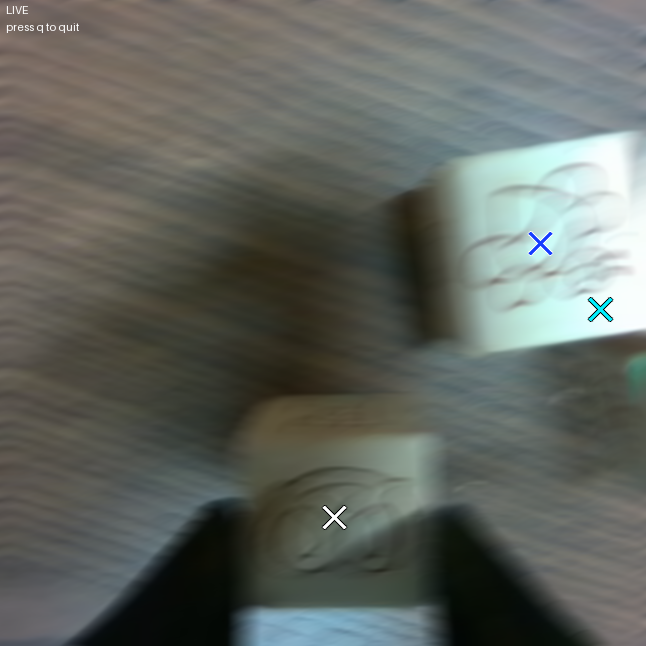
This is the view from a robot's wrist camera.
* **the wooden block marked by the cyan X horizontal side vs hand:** right
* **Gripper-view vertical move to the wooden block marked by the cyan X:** up
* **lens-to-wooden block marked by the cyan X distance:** 8.7 cm
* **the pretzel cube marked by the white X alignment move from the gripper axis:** left: 0.2 cm, then up: 0.9 cm
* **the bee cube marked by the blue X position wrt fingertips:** right: 2.8 cm, then up: 4.6 cm, then forward: 1.2 cm
